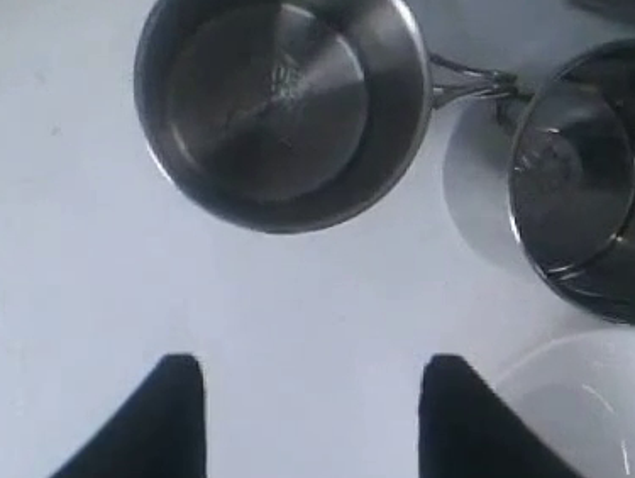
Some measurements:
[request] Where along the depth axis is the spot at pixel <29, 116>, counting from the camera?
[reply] About 0.291 m
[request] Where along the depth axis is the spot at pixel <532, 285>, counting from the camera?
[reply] About 0.320 m
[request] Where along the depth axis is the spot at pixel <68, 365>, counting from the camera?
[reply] About 0.299 m
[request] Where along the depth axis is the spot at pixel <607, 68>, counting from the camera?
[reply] About 0.285 m
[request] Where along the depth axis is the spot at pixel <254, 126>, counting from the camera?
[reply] About 0.300 m
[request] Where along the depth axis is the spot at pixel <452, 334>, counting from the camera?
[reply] About 0.317 m
